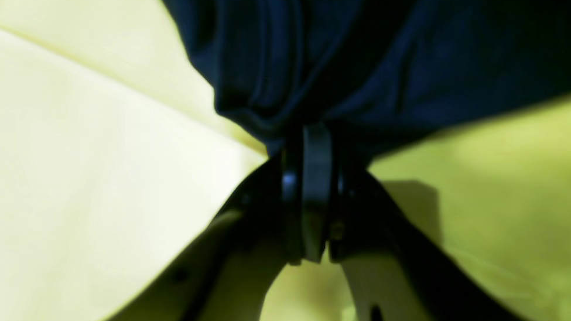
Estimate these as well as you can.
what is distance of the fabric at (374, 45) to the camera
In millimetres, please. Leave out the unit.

121

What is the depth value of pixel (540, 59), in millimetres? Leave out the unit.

107

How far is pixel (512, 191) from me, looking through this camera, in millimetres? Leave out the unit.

106

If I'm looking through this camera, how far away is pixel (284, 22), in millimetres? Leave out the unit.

129

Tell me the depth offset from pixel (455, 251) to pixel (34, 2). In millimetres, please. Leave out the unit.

50

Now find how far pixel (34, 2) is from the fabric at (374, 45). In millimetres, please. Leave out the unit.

157

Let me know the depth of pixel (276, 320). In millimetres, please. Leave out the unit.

122

